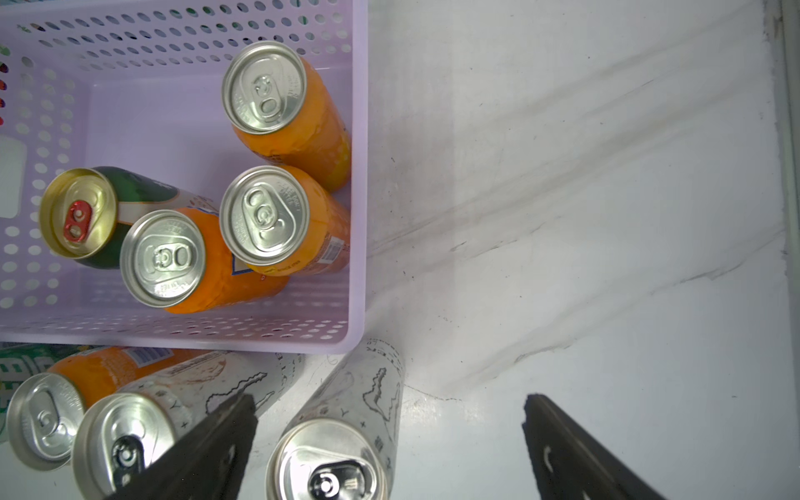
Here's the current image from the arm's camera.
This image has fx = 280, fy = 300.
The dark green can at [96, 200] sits 21.4 cm from the gripper's fingertips.
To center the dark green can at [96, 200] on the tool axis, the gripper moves 18.4 cm to the left and 3.6 cm up.
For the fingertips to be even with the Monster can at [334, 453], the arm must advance 1.0 cm.
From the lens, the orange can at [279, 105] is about 16.6 cm away.
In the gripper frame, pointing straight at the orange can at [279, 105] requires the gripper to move up.
